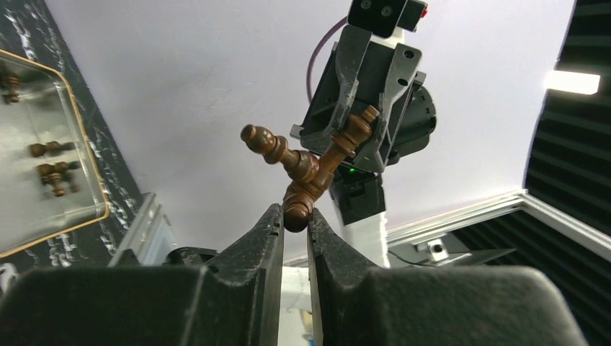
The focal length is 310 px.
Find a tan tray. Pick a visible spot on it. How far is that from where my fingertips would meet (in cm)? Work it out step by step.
Where the fingertips would meet: pixel (294, 213), depth: about 14.9 cm
Tan tray: pixel (41, 119), depth: about 37.1 cm
Forward = object depth - fingertip depth = 37.1 - 14.9 = 22.2 cm
Right of the fingertips: about -30.9 cm
Down from the fingertips: about -8.6 cm
Total distance = sqrt(forward^2 + right^2 + down^2) = sqrt(22.2^2 + (-30.9)^2 + (-8.6)^2) = 39.0 cm
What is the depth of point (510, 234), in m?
3.14
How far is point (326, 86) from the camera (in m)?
0.24
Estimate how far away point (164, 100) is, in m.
0.59
